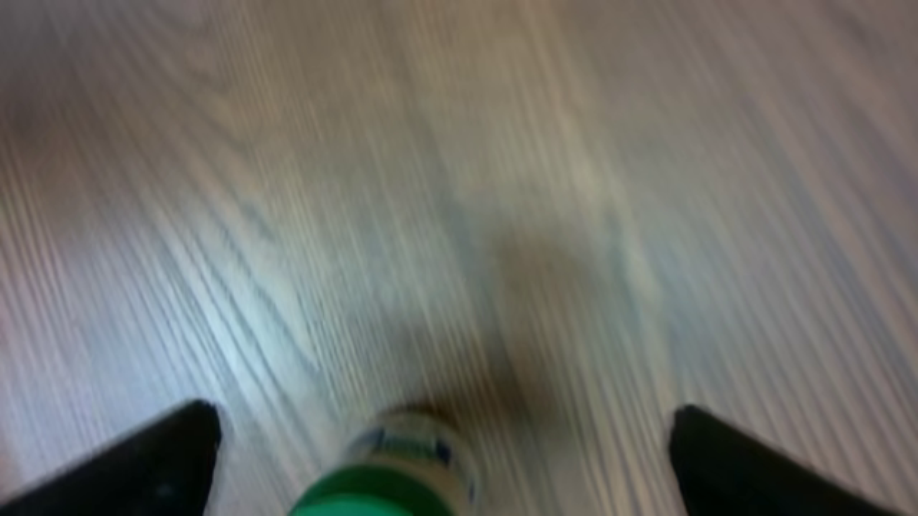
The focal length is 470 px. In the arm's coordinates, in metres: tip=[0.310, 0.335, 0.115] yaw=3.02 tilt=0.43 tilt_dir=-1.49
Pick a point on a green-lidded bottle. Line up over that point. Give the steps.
Green-lidded bottle: pixel (406, 473)
Spot straight below the gripper: (480, 328)
Offset right in the picture ≈ -0.022 m
Offset up in the picture ≈ -0.039 m
Picture right, in the arm's axes = (cos(yaw), sin(yaw)) = (cos(3.02), sin(3.02)) = (-0.993, 0.121)
Picture up, in the arm's axes = (-sin(yaw), cos(yaw)) = (-0.121, -0.993)
Move = offset right × picture right + offset up × picture up = -0.022 × (-0.993, 0.121) + (-0.039) × (-0.121, -0.993) = (0.027, 0.036) m
New position = tip + move = (0.310, 0.335) + (0.027, 0.036) = (0.337, 0.371) m
Distance to move = √(0.027² + 0.036²) = 0.045 m
Lined up before the move (within 0.02 m)? 0.045 ≥ 0.02, so no
